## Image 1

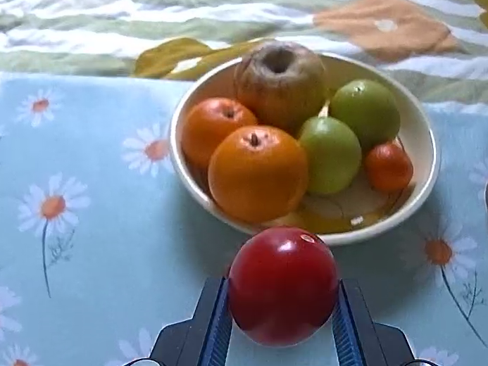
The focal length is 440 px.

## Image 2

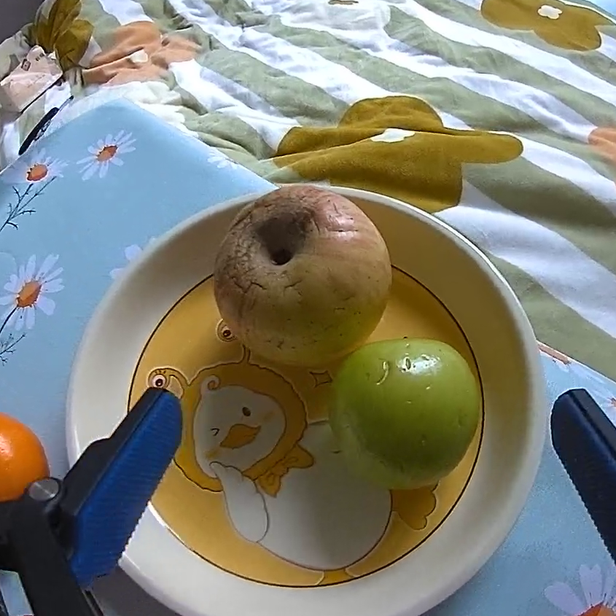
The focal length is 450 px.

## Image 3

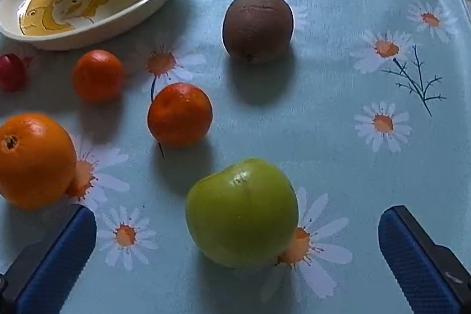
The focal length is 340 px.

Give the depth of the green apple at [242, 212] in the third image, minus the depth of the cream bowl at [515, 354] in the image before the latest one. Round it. -0.03 metres
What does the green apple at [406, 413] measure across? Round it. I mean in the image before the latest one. 0.05 metres
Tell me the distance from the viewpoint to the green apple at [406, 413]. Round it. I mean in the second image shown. 0.14 metres
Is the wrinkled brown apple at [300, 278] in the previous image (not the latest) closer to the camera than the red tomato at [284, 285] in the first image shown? No
